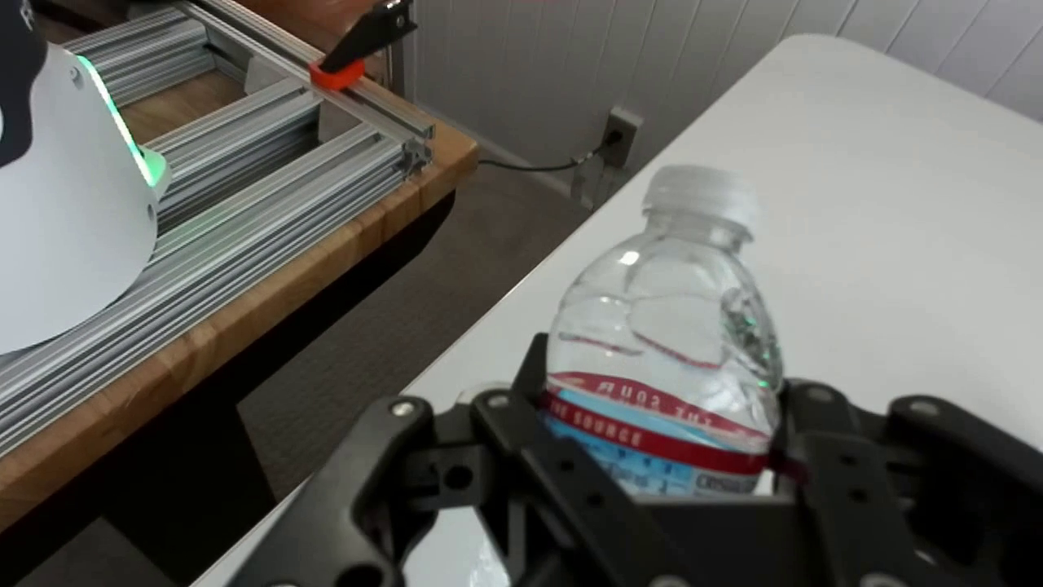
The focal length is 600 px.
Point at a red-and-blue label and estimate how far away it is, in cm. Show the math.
Position in the image: (652, 428)
Edges: (544, 401), (755, 483)
Size in the image = sqrt((755 - 544)^2 + (483 - 401)^2) = 226 px
Actual size: about 4.7 cm
Depth = focal length * actual size / size in the image = 600 * 4.7 / 226 = 12.5 cm
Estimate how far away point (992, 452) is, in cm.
10.5
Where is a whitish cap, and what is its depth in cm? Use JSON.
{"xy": [703, 193], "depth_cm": 13.5}
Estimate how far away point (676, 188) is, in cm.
14.0
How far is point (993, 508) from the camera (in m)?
0.11
